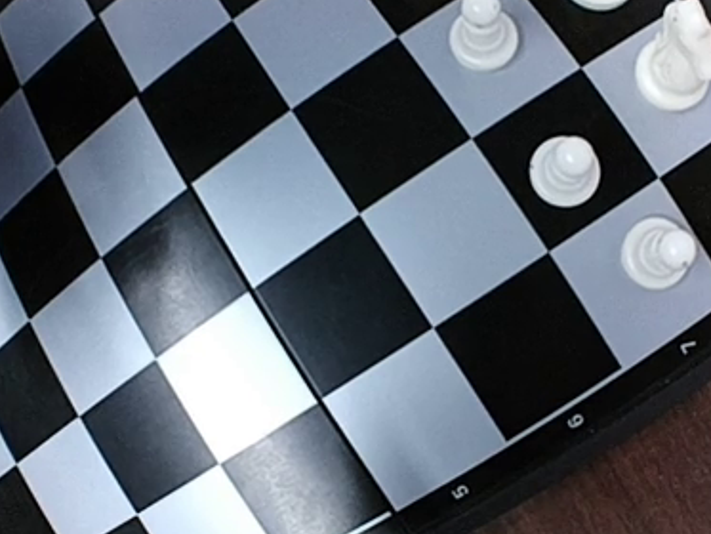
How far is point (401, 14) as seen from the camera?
0.151 m

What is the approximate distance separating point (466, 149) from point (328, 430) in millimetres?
73

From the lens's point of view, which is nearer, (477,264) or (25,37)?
(477,264)

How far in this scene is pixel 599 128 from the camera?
140 mm

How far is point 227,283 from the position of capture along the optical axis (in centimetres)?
15.8

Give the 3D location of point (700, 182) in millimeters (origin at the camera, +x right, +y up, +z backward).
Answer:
(79, 20, -134)

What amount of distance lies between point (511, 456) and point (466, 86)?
87 millimetres

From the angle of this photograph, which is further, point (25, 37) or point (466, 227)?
point (25, 37)

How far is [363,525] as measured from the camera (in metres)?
0.149

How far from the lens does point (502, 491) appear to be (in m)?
0.142

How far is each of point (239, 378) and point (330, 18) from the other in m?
0.092

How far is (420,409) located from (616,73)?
0.300 ft

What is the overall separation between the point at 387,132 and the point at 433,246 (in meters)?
0.029

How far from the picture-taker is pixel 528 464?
0.464ft

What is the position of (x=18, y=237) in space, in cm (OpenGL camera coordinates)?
(-9.9, 0.9, -17.3)

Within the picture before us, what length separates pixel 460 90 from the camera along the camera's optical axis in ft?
0.482

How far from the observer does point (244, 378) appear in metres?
0.156

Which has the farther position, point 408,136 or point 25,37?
point 25,37

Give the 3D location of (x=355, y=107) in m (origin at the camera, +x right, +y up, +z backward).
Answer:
(0.000, 0.038, -0.152)

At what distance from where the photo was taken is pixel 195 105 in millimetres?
162

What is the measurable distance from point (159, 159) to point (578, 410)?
121 millimetres
